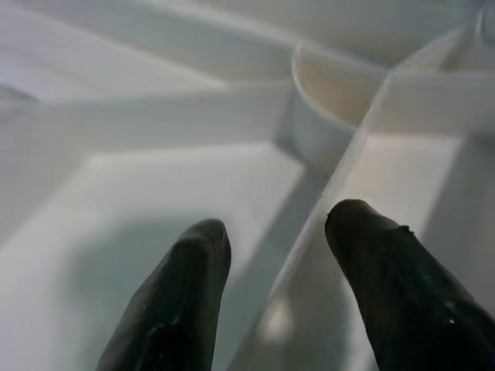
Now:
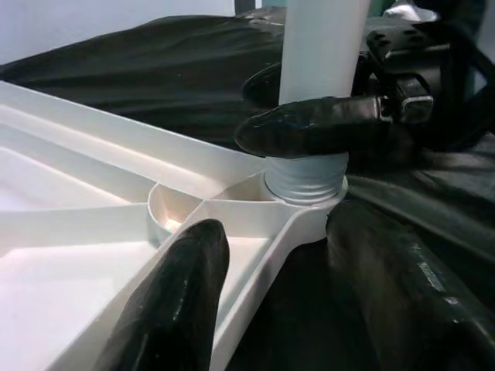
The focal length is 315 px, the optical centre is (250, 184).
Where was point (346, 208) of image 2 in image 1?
on the gripper
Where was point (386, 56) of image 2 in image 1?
out of view
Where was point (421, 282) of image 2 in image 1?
on the gripper
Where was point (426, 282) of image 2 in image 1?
on the gripper
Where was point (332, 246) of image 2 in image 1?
on the gripper
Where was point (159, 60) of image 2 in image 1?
out of view
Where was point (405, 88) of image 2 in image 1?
out of view
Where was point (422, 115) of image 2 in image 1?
out of view
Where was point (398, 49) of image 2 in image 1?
out of view
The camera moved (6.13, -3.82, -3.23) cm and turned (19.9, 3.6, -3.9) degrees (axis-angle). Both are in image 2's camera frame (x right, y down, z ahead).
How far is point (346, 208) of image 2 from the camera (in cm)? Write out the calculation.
Same point in image 1: it moves with the camera, so can't triangulate
Depth ≈ 9.6 cm
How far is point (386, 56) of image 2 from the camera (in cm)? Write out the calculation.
Same point in image 1: out of view, so can't triangulate
Depth ≈ 13.4 cm
